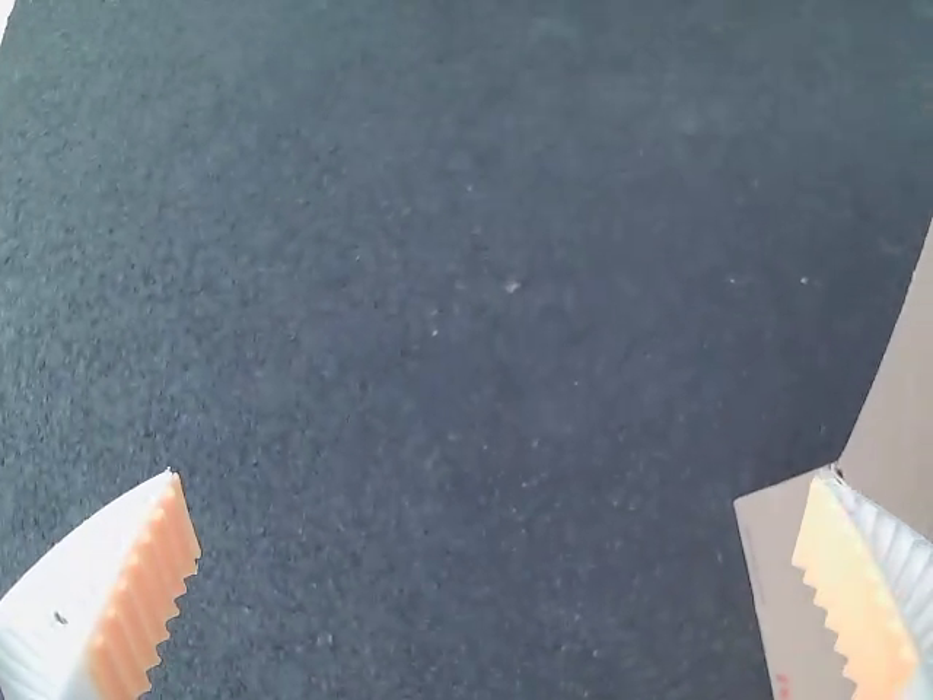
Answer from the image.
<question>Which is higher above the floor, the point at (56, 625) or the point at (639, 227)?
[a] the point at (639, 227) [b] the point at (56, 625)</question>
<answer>b</answer>
